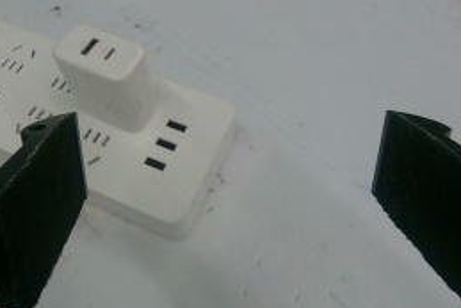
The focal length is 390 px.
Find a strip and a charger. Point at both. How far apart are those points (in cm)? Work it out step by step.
Strip: at (91, 127), depth ~ 23.6 cm
Charger: at (105, 77), depth ~ 19.4 cm
Offset in the image plane ~ 2.9 cm
Depth offset = 23.6 - 19.4 = 4.2 cm
Total distance = sqrt(offset in the image plane**2 + depth offset**2) = sqrt(2.9**2 + 4.2**2) = 5.1 cm
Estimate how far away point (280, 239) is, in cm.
22.9
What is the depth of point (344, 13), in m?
0.32
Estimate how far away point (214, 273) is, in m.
0.22
